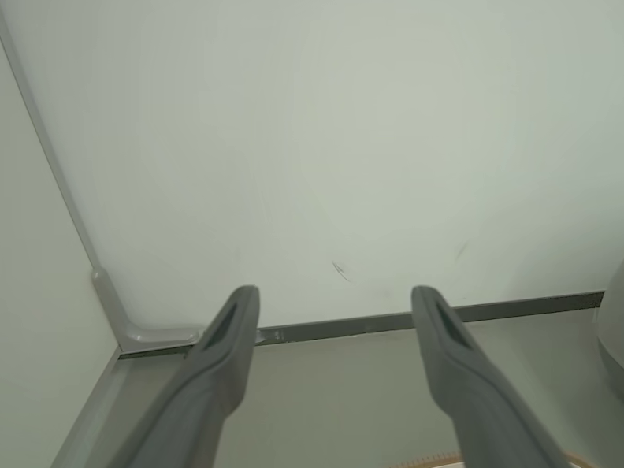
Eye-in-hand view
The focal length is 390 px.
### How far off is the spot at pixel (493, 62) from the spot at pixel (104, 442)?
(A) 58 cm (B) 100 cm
B

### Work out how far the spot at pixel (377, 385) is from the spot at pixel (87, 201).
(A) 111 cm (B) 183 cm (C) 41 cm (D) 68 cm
D

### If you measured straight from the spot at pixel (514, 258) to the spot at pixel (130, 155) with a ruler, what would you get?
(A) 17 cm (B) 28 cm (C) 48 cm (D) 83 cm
D

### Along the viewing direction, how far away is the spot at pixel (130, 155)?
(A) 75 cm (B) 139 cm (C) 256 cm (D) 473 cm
A

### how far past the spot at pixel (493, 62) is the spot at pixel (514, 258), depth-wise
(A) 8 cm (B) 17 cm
B

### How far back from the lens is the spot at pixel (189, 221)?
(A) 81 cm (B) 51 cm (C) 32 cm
A

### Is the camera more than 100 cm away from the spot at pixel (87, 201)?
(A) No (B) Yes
A

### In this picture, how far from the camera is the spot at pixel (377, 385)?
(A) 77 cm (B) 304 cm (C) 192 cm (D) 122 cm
A

